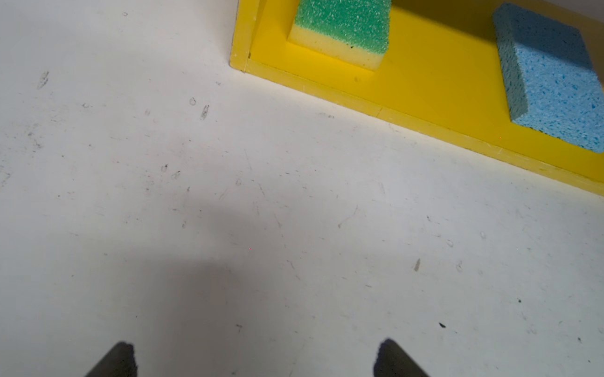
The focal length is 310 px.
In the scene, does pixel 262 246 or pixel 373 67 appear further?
pixel 373 67

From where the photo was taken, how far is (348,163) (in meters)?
0.217

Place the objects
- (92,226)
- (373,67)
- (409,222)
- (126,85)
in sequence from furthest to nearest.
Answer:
(373,67)
(409,222)
(126,85)
(92,226)

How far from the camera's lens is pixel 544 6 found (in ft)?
1.149

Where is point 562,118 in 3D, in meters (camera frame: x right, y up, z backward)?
(0.184, 0.049, -0.258)

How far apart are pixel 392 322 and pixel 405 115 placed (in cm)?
12.9

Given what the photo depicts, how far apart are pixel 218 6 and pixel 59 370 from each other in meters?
0.238

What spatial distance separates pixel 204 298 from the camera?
6.15 inches

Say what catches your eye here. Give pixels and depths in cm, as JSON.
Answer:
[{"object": "light blue sponge", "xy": [557, 80], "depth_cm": 27.7}]

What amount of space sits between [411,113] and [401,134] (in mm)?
15

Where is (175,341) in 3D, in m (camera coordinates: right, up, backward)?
(-0.061, -0.068, -0.145)

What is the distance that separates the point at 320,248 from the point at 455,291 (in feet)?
0.280

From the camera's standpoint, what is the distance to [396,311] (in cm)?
18.8

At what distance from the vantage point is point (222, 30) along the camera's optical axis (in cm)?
22.6

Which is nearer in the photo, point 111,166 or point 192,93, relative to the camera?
point 111,166

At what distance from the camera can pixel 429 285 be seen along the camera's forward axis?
0.201 meters

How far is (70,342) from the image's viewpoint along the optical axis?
0.130 m

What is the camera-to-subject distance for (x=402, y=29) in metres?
0.270
